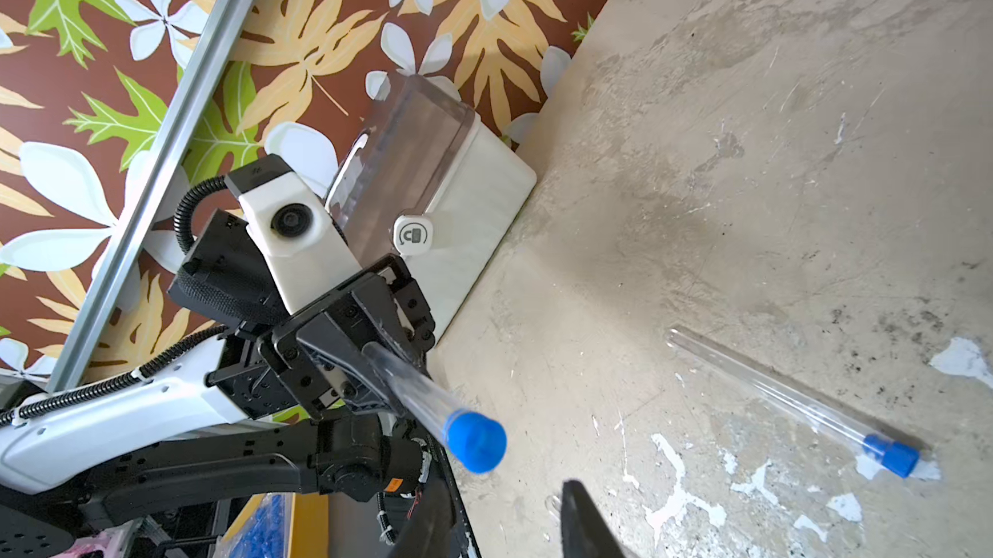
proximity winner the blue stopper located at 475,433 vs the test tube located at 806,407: the blue stopper
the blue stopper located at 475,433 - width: 2.0 cm
